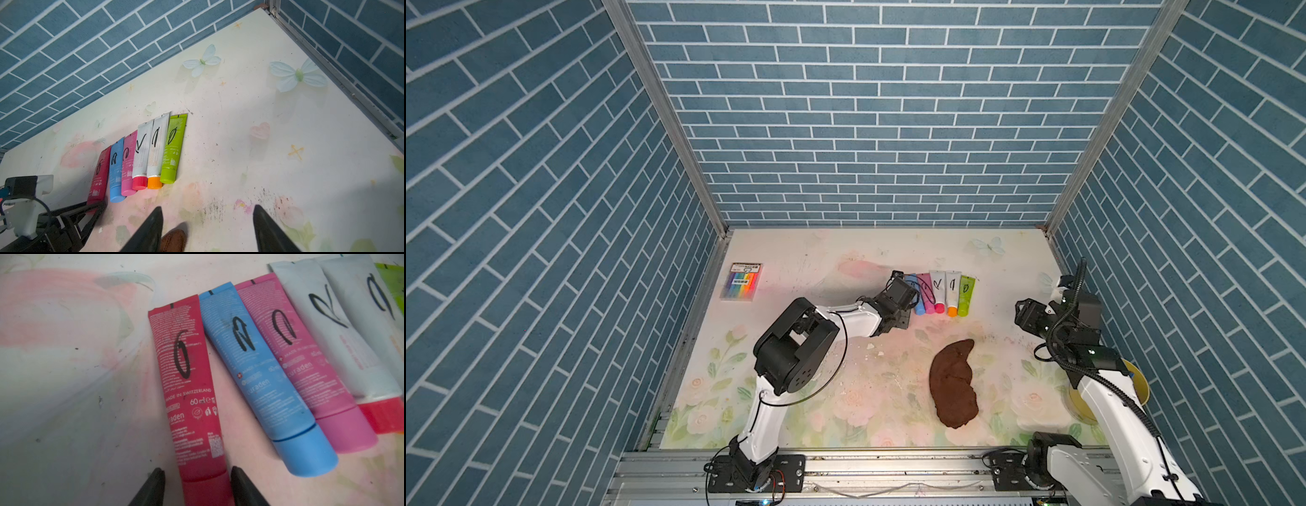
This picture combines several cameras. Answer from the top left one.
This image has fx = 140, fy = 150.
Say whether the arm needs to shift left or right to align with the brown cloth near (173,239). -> Pretty sure it's left.
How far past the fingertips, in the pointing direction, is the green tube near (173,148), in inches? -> About 7.6 inches along the axis.
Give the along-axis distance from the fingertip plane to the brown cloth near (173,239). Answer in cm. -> Still 7.8 centimeters.
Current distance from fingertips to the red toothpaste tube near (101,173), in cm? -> roughly 36.2 centimeters
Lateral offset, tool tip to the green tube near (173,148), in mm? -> Should be 65 millimeters left.
